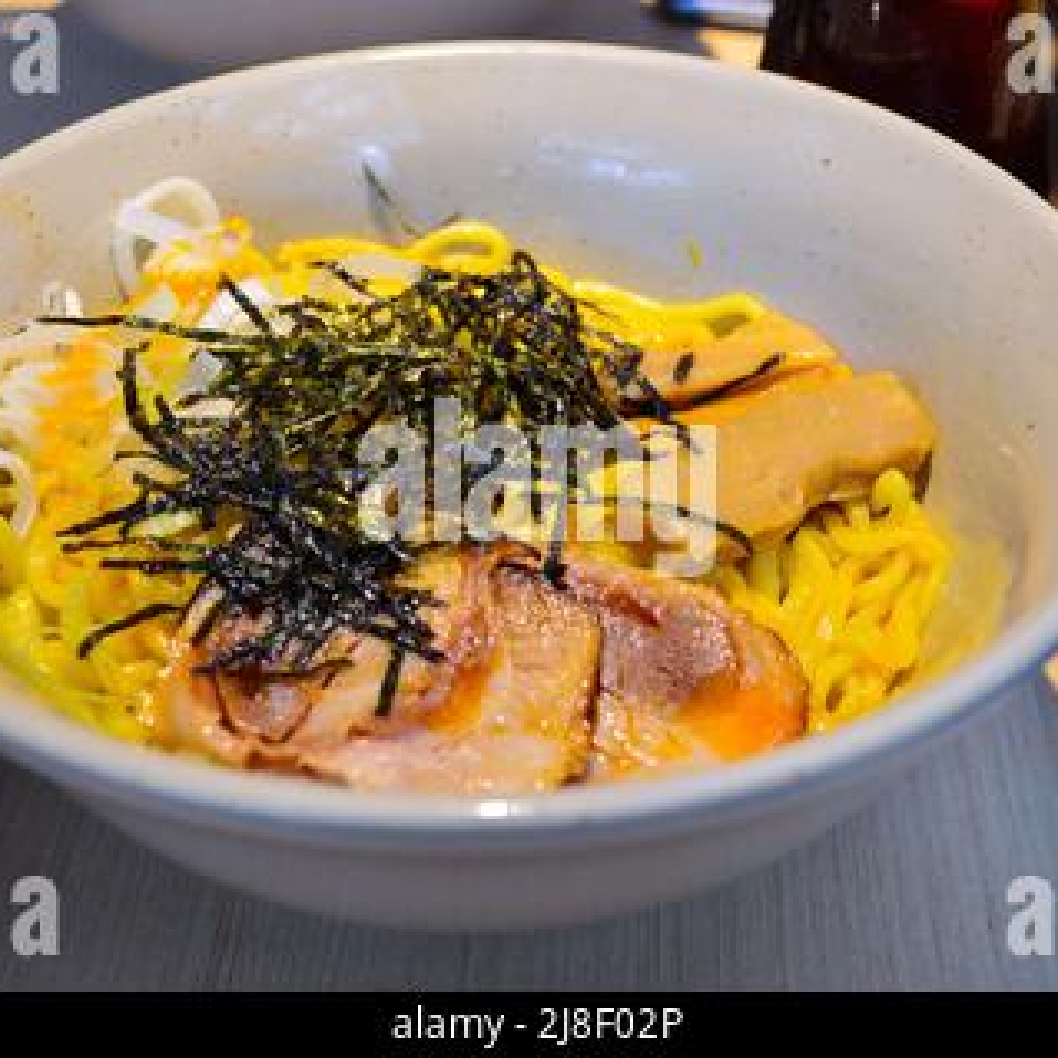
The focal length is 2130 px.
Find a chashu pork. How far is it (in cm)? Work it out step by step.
Position in the image: (515, 684)
Endpoints: (164, 724), (794, 664)
Size in the image = √((794 - 164)² + (724 - 664)²) = 633 px
Physical size ≈ 8.8 cm
Distance = focal length · physical size / size in the image = 2130 · 8.8 / 633 = 29.6 cm
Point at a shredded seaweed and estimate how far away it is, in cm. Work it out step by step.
Position in the image: (313, 459)
Endpoints: (87, 638), (578, 313)
Size in the image = √((578 - 87)² + (638 - 313)²) = 589 px
Physical size ≈ 9.0 cm
Distance = focal length · physical size / size in the image = 2130 · 9.0 / 589 = 32.5 cm
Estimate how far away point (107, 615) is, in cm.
31.3
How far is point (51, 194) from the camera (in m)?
0.341
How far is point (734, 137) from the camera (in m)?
0.357
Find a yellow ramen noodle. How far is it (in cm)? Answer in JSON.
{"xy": [77, 479], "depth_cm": 32.7}
